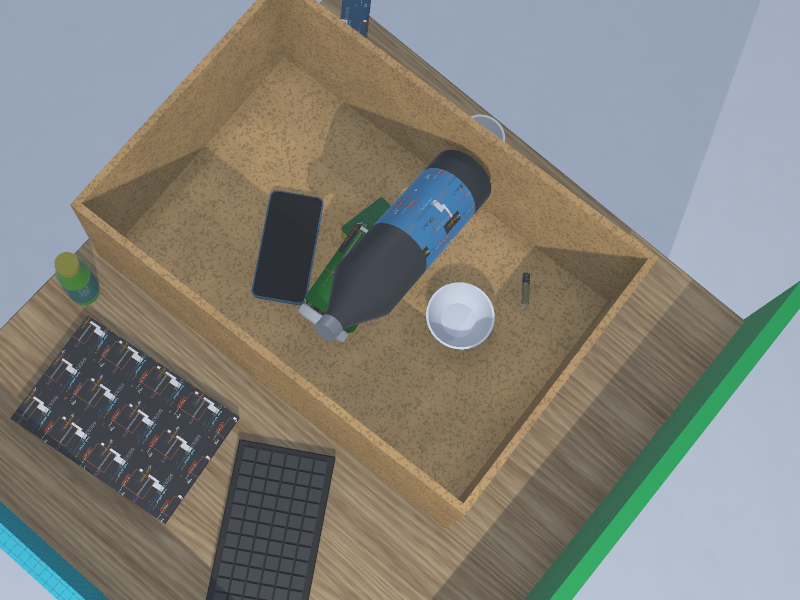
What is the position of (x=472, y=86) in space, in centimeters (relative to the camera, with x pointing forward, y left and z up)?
(282.6, -16.3, 47.9)

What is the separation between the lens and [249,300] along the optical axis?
5.669 feet

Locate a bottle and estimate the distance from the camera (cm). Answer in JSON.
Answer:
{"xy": [404, 242], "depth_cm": 154.9}

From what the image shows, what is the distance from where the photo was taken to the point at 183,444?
1.659 metres

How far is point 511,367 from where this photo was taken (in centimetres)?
173.1

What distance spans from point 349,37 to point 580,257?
424 millimetres

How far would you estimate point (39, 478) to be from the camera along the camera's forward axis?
165.2 centimetres

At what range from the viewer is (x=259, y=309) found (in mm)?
1726

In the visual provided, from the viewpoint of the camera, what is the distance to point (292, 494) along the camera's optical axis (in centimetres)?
165.7

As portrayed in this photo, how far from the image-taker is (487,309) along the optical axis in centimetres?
172.7

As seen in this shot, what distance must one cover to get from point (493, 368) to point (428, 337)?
3.89 inches

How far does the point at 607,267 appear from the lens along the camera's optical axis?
166.4 centimetres

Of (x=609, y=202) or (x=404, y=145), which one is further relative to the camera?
(x=609, y=202)

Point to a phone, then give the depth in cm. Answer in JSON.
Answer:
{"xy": [287, 247], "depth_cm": 174.2}

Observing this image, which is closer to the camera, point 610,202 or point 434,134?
point 434,134

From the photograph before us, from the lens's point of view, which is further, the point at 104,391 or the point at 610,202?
the point at 610,202

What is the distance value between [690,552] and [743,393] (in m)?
0.361

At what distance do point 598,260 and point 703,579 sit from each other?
46.35 inches

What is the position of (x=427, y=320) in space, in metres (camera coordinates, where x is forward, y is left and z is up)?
(1.708, -0.037, -0.028)
